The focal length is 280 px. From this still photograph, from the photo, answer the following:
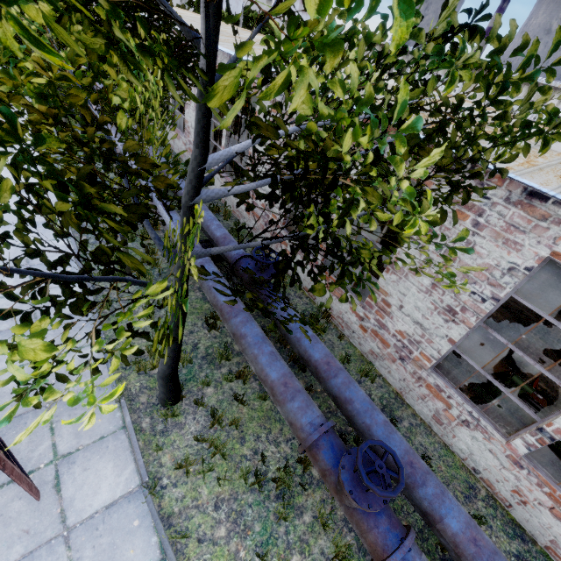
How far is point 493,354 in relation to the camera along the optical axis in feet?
24.4

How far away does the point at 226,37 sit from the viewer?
12.2 meters

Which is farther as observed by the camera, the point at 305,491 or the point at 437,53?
the point at 305,491

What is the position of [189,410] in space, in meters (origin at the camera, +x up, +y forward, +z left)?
(-2.50, 5.39, 1.74)

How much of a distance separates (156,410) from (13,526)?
2126mm

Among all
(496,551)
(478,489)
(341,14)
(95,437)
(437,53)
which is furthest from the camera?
(478,489)

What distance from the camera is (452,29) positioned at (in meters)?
1.96

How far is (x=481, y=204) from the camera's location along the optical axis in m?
4.69

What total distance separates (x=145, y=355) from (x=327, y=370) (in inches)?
152

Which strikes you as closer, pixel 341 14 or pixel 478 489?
pixel 341 14

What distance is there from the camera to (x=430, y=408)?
6.29 meters

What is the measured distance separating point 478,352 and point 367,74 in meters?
7.48

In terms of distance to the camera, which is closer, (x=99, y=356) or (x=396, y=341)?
(x=99, y=356)

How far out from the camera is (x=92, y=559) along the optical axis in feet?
12.1

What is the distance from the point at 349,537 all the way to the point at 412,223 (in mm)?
5179

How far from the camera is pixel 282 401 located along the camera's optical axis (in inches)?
187

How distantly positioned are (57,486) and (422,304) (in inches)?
275

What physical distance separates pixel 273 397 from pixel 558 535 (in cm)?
549

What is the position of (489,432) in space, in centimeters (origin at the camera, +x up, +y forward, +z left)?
(-293, 540, -402)

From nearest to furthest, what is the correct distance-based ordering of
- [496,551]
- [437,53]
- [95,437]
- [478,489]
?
[437,53]
[496,551]
[95,437]
[478,489]

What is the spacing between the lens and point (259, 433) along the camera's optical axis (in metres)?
5.39

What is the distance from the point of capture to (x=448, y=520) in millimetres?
3969

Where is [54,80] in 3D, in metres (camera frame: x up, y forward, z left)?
(1.61, 2.25, 1.81)
